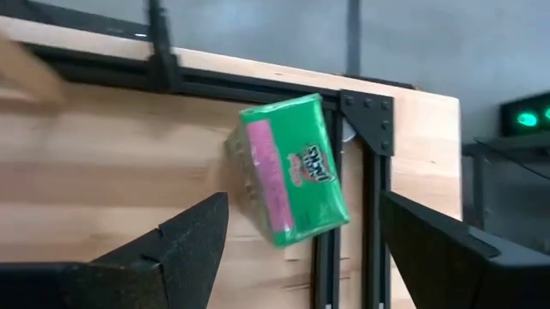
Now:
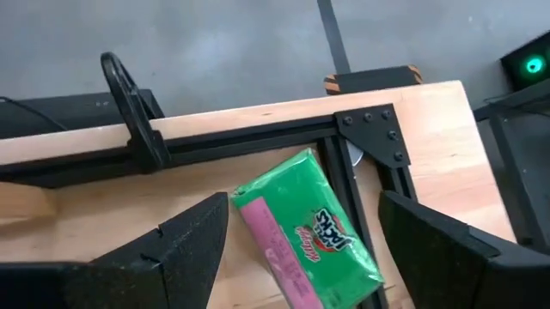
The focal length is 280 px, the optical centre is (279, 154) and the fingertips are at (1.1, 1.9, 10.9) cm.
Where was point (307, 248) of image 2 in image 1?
[293, 173]
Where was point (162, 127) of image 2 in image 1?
[180, 55]
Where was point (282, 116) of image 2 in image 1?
[292, 79]
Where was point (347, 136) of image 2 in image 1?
[345, 114]
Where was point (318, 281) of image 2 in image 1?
[295, 201]
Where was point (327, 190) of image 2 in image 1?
[322, 133]
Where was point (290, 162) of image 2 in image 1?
[298, 100]
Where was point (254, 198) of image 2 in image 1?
[261, 119]
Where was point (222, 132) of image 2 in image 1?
[235, 76]
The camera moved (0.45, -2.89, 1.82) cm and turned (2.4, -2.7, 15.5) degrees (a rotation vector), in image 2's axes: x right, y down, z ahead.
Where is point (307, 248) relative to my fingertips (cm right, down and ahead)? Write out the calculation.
Match in image 1: (293, 173)
Lens distortion: small
With the camera's turn undone = (293, 173) rotated by (-2.4, 2.7, -15.5) degrees = (312, 179)
Parallax in y = 179 − 248 = -69 px
Pixels from centre = 179 − 154 = 25 px
Depth = (focal length × move down − pixels from centre × move ahead) ÷ parallax = (280 × (-2.89) − 25 × 1.82) ÷ (-69) = (-809.2 − 45.5) ÷ (-69) = -854.7 ÷ (-69) = 12.4 cm
Right of the camera = (x − centre x) × depth ÷ focal length = (307 − 279) × 12.4 ÷ 280 = 1.2 cm
Down from the camera = (y − centre y) × depth ÷ focal length = (248 − 154) × 12.4 ÷ 280 = 4.2 cm
From the fingertips = (right, down, depth) − fingertips = (1.2, 4.2, 12.4) − (1.1, 1.9, 10.9) = (0.1, 2.3, 1.5) cm
Would the fingertips close on that exact spot? no
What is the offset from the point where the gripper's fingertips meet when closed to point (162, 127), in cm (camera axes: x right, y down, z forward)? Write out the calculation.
Match in image 1: (180, 55)
Lens distortion: small
With the camera's turn undone = (180, 55) rotated by (-2.4, 2.7, -15.5) degrees = (175, 97)
Parallax in y = 97 − 127 = -30 px
Pixels from centre = 97 − 154 = -57 px
Depth = (focal length × move down − pixels from centre × move ahead) ÷ parallax = (280 × (-2.89) − (-57) × 1.82) ÷ (-30) = (-809.2 − (-103.74)) ÷ (-30) = -705.46 ÷ (-30) = 23.5 cm
Right of the camera = (x − centre x) × depth ÷ focal length = (162 − 279) × 23.5 ÷ 280 = -9.8 cm
Down from the camera = (y − centre y) × depth ÷ focal length = (127 − 154) × 23.5 ÷ 280 = -2.3 cm
From the fingertips = (right, down, depth) − fingertips = (-9.8, -2.3, 23.5) − (1.1, 1.9, 10.9) = (-10.9, -4.2, 12.6) cm
Would the fingertips close on that exact spot? no
